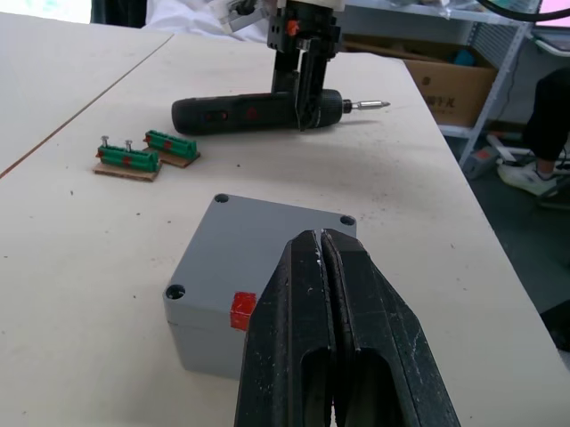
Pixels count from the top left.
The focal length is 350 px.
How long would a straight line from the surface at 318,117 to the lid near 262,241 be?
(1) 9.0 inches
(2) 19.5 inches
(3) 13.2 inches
1
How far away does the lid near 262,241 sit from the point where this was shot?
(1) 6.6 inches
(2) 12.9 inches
1
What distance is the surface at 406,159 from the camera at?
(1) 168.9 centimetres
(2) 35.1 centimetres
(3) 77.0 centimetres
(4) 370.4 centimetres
2
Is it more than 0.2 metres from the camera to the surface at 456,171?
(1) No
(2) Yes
2
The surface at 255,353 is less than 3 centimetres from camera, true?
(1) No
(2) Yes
1
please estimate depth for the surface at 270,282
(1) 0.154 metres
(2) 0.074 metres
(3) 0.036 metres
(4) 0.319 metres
2
